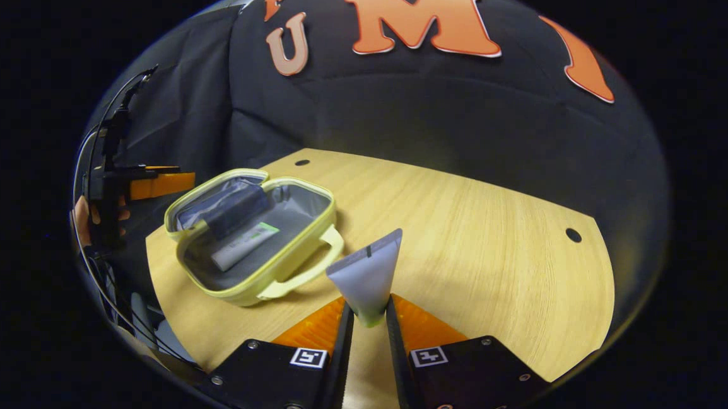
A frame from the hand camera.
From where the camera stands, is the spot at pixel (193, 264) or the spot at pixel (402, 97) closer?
the spot at pixel (193, 264)

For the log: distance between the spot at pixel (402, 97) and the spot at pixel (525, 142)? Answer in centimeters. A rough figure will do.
~34 centimeters

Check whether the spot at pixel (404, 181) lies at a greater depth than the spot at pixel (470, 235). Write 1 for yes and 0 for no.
1

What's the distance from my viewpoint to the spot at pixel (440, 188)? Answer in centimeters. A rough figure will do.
~49 centimeters

